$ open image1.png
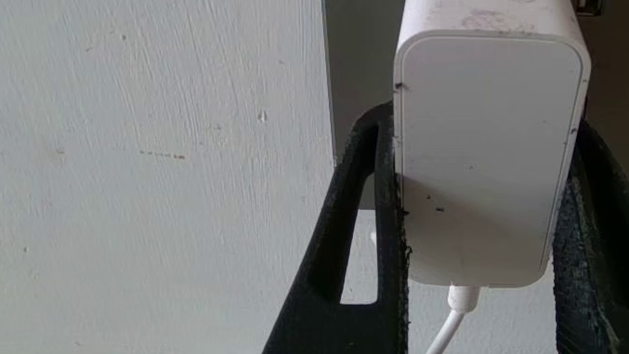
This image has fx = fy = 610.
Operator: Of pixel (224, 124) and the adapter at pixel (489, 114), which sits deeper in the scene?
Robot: pixel (224, 124)
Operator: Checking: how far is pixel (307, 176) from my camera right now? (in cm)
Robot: 17.6 centimeters
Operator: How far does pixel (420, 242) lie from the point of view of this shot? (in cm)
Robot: 11.4 centimeters
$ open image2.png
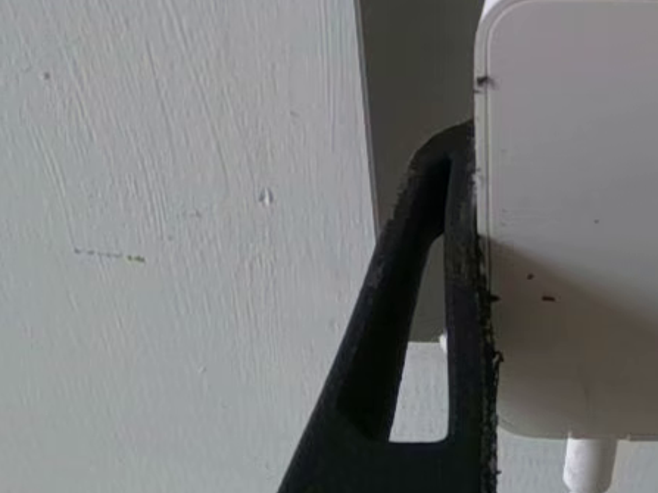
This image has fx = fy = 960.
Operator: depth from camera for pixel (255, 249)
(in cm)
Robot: 17.7 centimeters
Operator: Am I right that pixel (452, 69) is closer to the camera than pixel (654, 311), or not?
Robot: no
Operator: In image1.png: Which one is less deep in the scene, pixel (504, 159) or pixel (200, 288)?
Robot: pixel (504, 159)
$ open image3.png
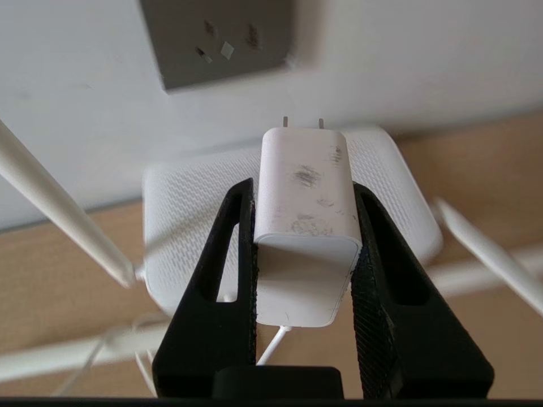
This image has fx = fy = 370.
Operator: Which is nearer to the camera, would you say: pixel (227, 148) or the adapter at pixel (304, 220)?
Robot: the adapter at pixel (304, 220)
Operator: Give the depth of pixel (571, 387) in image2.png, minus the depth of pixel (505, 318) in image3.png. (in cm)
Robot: -14.9 centimeters
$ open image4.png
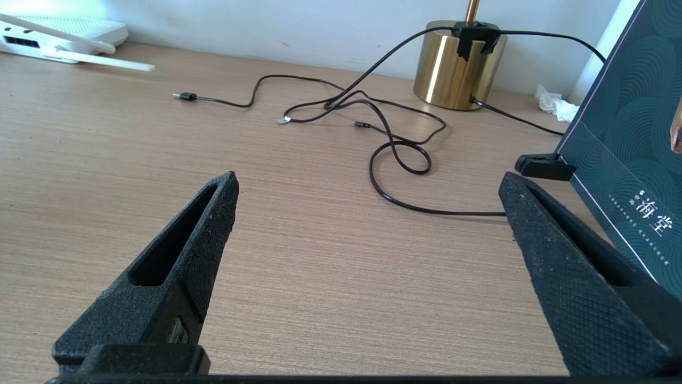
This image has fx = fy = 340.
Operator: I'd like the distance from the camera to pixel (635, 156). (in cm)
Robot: 30.8 centimeters
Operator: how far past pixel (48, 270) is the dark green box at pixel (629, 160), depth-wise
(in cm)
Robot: 7.6 centimeters
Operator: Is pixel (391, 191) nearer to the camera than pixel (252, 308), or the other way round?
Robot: pixel (252, 308)
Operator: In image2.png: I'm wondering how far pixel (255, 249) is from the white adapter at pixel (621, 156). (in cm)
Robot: 9.2 centimeters
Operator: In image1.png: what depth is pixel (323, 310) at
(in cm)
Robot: 8.3 centimeters
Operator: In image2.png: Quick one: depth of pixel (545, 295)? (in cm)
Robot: 10.7 centimeters
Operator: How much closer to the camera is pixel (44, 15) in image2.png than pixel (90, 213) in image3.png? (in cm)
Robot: 14.8 centimeters
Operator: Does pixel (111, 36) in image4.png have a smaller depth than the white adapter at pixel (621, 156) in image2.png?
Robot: no
